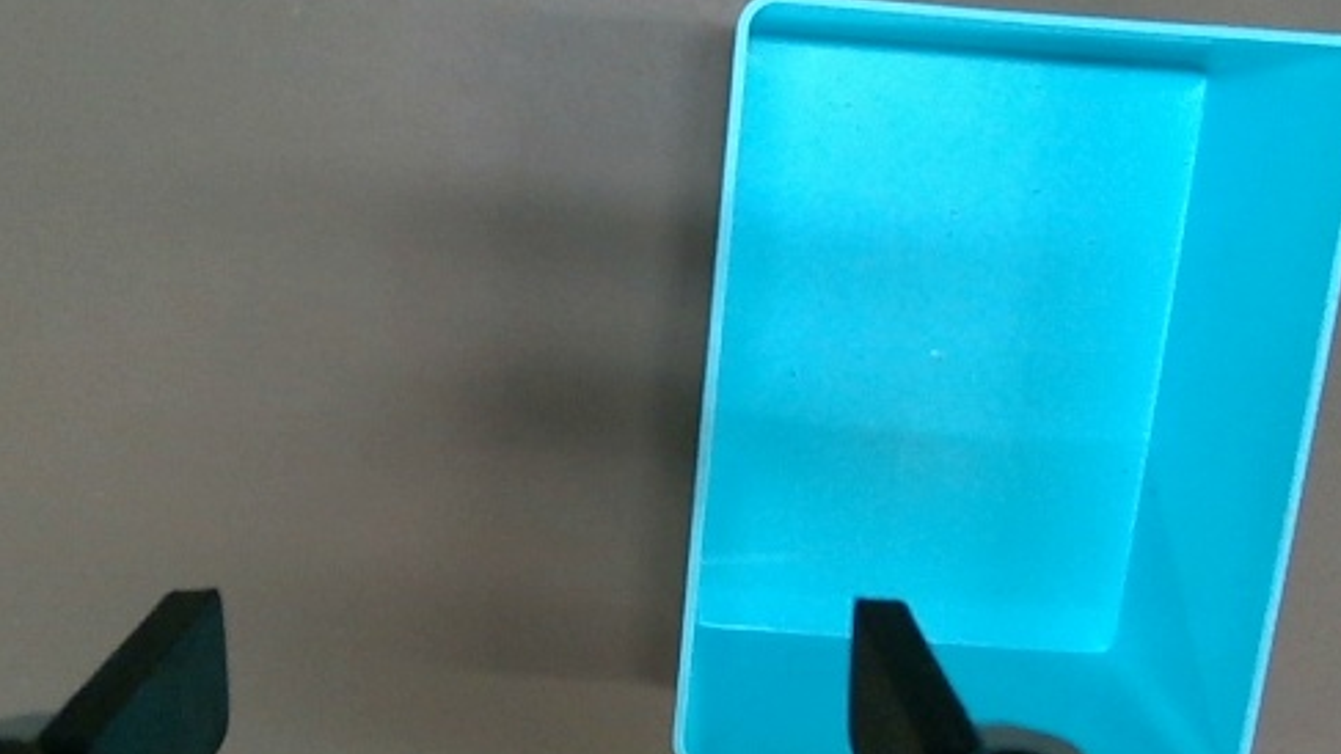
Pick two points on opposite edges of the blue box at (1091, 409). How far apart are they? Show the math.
Physical size: about 25.2 cm
Edges: (709, 375), (1312, 429)
Size in the image = sqrt((1312 - 709)^2 + (429 - 375)^2) = 605 px
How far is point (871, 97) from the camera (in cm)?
49.4
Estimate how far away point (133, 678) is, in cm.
12.5
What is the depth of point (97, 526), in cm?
53.3
